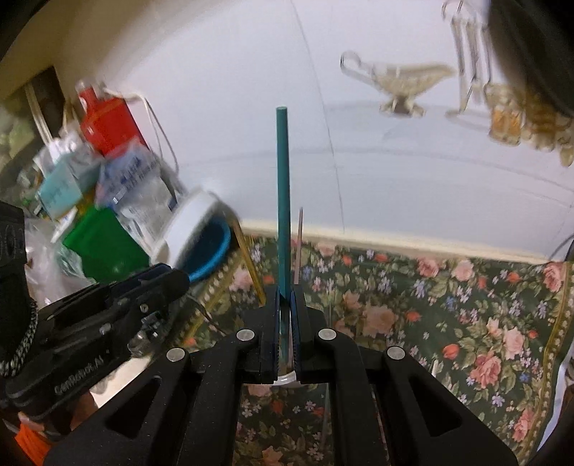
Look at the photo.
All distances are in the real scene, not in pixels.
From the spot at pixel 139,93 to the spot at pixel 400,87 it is 46 cm.
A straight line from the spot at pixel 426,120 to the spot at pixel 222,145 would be 32 cm long.
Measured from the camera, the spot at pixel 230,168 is 39 cm away.
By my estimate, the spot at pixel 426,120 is 19 cm from the camera.
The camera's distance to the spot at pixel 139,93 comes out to 31 cm.
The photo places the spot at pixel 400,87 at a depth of 18 cm.
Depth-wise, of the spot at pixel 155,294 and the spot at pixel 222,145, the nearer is the spot at pixel 155,294.
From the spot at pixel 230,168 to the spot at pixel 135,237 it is 23 cm.
